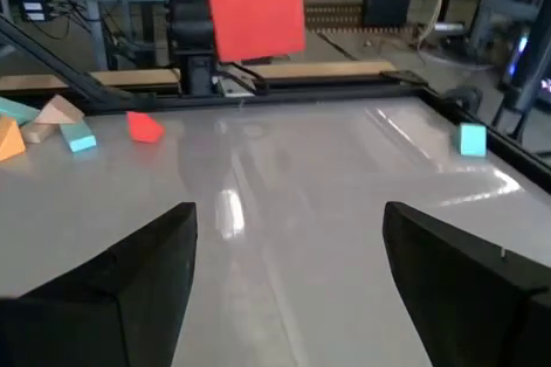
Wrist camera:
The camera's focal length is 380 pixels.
Operator: Should the hand be moved left or right to match up with the red block seen at (145, 129)? Tell me briefly.
Robot: Hmm, left.
Operator: How far ahead of your fingertips is the red block seen at (145, 129), counting only the way the gripper faces? Tell me briefly.
Robot: 0.369m in the pointing direction.
